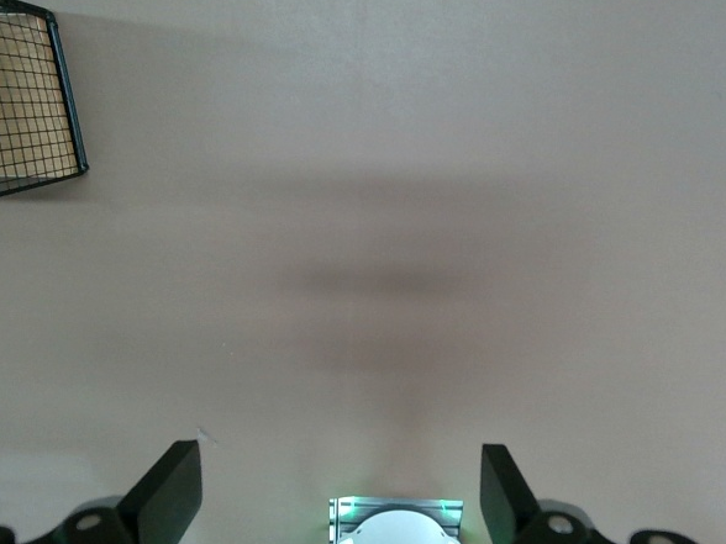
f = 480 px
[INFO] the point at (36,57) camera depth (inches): 18.4
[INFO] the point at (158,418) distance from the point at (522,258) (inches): 20.4
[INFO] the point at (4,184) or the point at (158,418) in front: point at (4,184)
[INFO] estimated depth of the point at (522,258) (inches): 21.6
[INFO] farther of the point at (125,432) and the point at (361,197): point at (125,432)
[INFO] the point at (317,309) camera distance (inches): 22.9
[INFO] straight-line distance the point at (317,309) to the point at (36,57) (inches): 14.9
